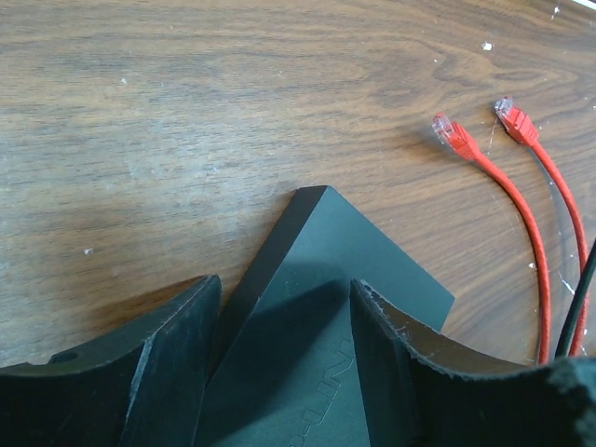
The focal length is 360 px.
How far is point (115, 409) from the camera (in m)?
0.064
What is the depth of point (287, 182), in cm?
16.7
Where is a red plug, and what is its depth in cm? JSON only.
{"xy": [518, 125], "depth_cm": 24.3}
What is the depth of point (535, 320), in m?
0.277
